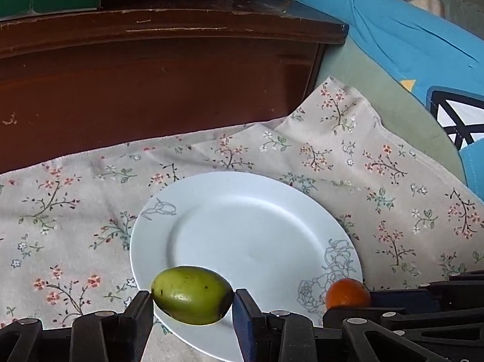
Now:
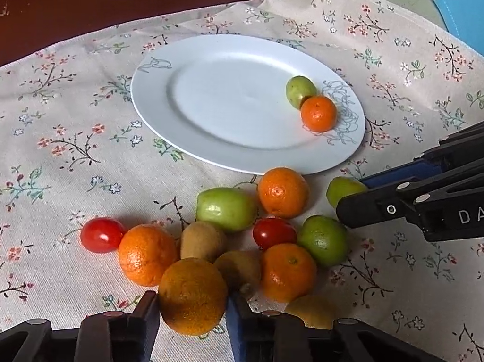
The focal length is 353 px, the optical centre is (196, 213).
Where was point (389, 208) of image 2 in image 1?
out of view
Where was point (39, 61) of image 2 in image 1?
[45, 175]
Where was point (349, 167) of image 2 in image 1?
hidden
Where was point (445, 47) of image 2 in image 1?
[461, 202]
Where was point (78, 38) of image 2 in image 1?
[87, 154]
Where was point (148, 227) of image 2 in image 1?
out of view
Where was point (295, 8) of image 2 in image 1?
[314, 133]
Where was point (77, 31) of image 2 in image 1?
[87, 144]
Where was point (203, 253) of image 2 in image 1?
out of view
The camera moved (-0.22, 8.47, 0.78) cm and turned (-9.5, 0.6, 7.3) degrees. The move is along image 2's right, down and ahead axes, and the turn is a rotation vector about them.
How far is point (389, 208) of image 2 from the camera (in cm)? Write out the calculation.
Same point in image 1: out of view, so can't triangulate
Depth ≈ 15.6 cm
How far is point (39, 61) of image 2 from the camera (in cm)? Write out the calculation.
Same point in image 1: (45, 175)
Lens distortion: too large to triangulate
Depth ≈ 31.3 cm
